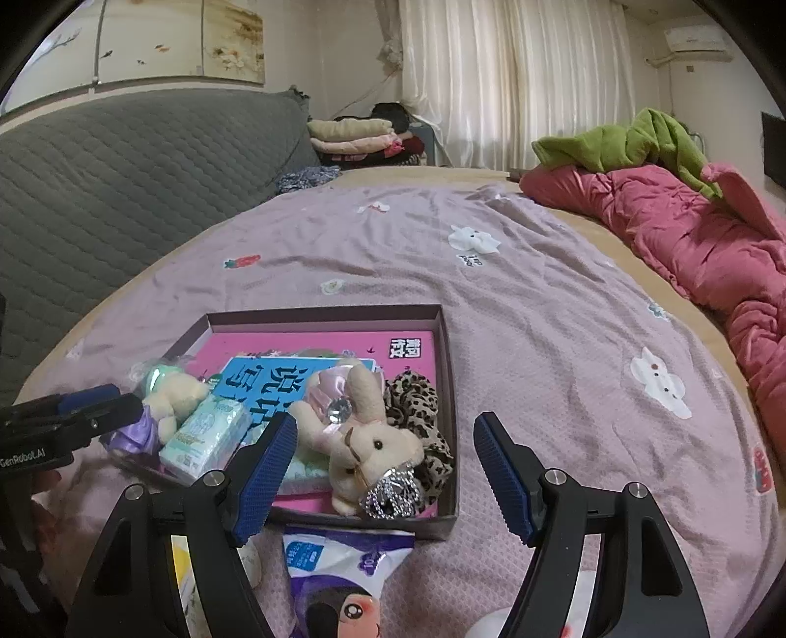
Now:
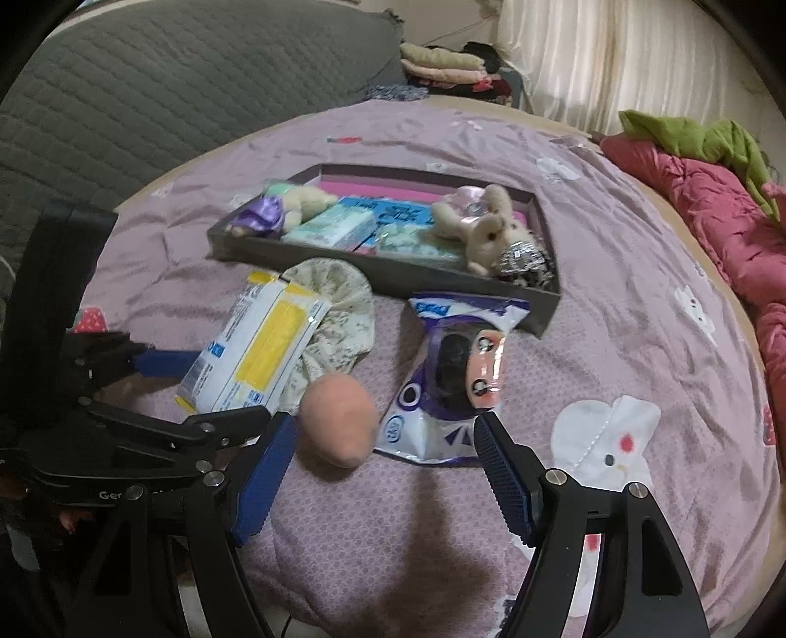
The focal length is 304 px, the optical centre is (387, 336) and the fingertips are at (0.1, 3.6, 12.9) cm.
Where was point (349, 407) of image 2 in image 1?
out of view
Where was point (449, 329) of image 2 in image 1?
[313, 596]
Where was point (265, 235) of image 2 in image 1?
[141, 456]
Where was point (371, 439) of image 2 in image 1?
out of view
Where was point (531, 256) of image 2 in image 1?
[398, 498]
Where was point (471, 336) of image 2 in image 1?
[337, 605]
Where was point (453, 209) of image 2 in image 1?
[314, 411]
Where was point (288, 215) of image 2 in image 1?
[160, 423]
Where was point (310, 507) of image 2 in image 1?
out of view
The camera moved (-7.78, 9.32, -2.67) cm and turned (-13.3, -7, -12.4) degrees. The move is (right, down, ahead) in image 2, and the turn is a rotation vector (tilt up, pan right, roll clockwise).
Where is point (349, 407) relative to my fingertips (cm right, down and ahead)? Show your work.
Match in image 1: out of view, so can't triangulate
Depth by eye ≈ 13.2 cm
Right of the camera = (x - centre x) * depth / focal length = (349 - 387) * 13.2 / 304 = -1.6 cm
Down from the camera = (y - centre y) * depth / focal length = (407 - 336) * 13.2 / 304 = 3.1 cm
From the fingertips = (right, down, depth) - fingertips = (-1.6, 3.1, 13.2) - (0.1, 3.6, 12.9) = (-1.7, -0.5, 0.3) cm
Between the fingers? yes
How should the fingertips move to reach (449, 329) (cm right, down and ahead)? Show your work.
Match in image 1: (313, 596)
Lens distortion: too large to triangulate
Depth by eye ≈ 16.0 cm
Right of the camera = (x - centre x) * depth / focal length = (449 - 387) * 16.0 / 304 = 3.3 cm
Down from the camera = (y - centre y) * depth / focal length = (329 - 336) * 16.0 / 304 = -0.4 cm
From the fingertips = (right, down, depth) - fingertips = (3.3, -0.4, 16.0) - (0.1, 3.6, 12.9) = (3.2, -4.0, 3.1) cm
Between the fingers? no
